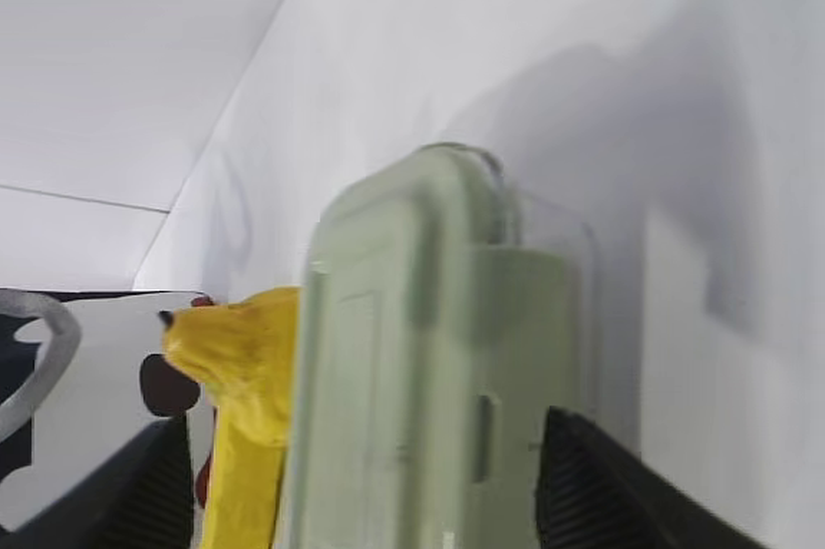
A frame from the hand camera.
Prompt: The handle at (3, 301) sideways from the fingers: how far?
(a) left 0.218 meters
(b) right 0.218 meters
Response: a

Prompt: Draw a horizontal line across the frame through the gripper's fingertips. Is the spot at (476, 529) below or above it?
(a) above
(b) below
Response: b

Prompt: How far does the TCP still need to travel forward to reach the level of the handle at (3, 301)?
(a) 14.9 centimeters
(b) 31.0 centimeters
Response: b

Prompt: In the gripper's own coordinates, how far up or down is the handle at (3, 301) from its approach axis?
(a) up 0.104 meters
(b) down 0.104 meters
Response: b

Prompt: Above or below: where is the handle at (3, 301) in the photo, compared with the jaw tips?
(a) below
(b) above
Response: b

